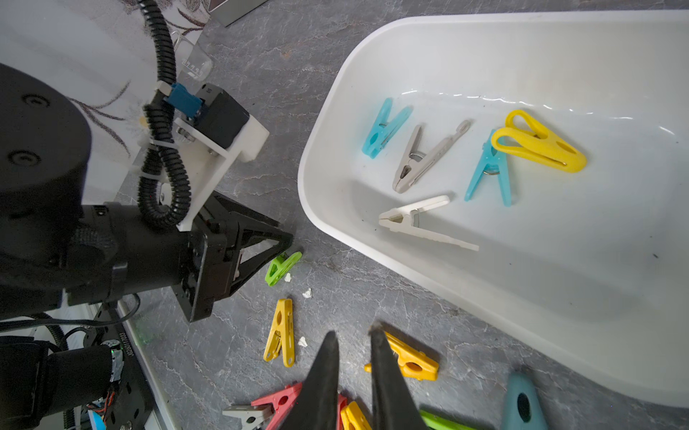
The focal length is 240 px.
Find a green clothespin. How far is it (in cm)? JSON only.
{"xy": [282, 267], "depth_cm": 24.9}
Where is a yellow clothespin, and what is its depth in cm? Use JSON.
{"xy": [409, 363], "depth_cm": 17.8}
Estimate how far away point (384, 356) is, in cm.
8.0
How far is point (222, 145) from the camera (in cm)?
15.7
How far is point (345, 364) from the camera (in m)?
0.207
